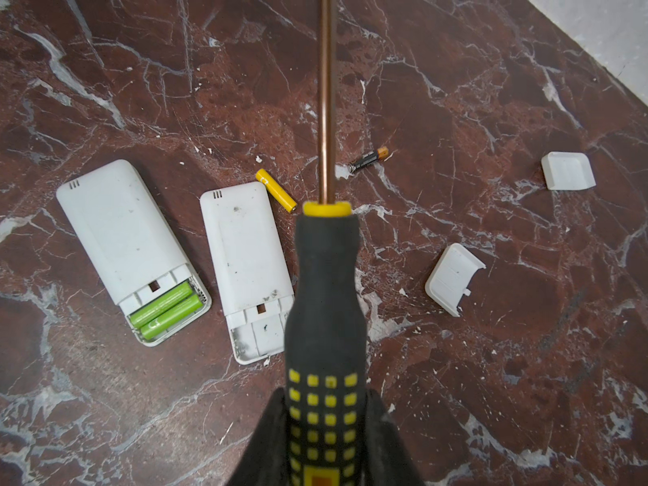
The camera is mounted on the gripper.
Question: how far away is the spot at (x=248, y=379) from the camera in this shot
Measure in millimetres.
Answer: Estimated at 208 millimetres.

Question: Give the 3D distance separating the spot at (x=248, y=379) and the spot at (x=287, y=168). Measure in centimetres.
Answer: Just about 17.0 centimetres.

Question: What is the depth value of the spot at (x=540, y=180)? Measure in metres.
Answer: The depth is 0.308 metres.

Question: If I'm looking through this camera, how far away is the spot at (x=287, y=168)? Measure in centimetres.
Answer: Close to 25.3 centimetres.

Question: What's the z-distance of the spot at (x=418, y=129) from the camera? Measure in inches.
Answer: Approximately 11.5 inches.

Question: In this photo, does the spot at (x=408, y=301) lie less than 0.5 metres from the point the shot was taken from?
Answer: yes

